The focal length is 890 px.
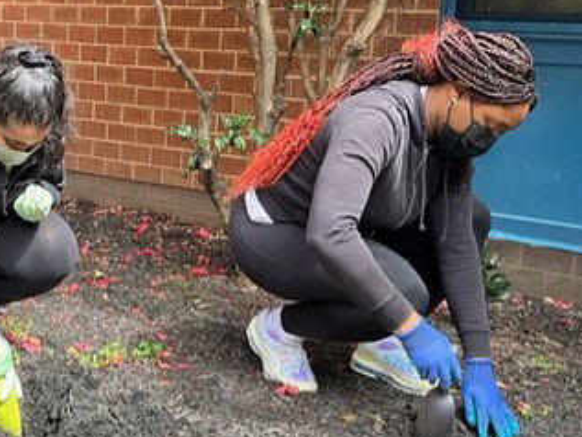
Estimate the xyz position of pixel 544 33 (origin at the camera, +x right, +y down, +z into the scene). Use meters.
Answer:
(1.07, -0.78, 3.91)

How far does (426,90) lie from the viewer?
2.46 meters

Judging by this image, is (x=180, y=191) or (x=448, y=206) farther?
(x=180, y=191)

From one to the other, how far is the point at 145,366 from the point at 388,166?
3.51ft

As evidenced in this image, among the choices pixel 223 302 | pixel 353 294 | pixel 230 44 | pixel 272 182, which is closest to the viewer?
pixel 353 294

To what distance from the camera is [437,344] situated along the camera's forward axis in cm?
232

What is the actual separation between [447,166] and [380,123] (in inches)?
15.6

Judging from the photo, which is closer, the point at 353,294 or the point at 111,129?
the point at 353,294

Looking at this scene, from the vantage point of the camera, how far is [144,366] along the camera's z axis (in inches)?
114

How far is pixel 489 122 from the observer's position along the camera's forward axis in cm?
239

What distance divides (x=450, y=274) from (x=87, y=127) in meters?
2.96

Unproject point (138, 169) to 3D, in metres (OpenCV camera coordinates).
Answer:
(-0.86, -0.27, 4.98)

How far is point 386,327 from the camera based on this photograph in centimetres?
235

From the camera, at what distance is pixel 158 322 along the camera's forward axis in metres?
3.30

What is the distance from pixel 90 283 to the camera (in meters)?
3.72

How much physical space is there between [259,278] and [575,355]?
1.30m

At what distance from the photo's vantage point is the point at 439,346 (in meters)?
2.31

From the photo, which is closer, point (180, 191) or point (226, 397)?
point (226, 397)

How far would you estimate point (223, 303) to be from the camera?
3584 millimetres

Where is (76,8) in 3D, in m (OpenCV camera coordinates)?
(-1.23, -1.21, 4.99)

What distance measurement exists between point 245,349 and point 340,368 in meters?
0.33

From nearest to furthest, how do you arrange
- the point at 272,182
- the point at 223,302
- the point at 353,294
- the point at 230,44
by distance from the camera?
the point at 353,294 → the point at 272,182 → the point at 223,302 → the point at 230,44

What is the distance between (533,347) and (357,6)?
1801 millimetres
